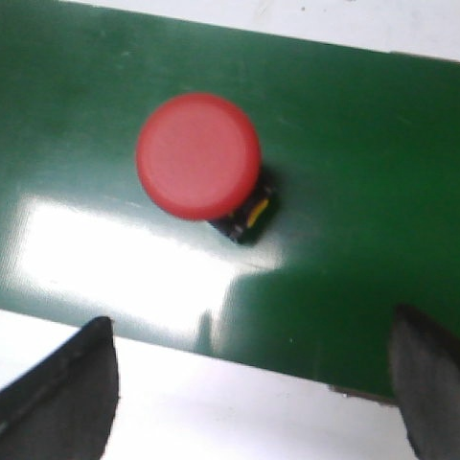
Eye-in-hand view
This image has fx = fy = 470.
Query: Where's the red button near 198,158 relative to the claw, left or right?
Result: The red button near 198,158? left.
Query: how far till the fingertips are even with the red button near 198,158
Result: 3.4 cm ahead.
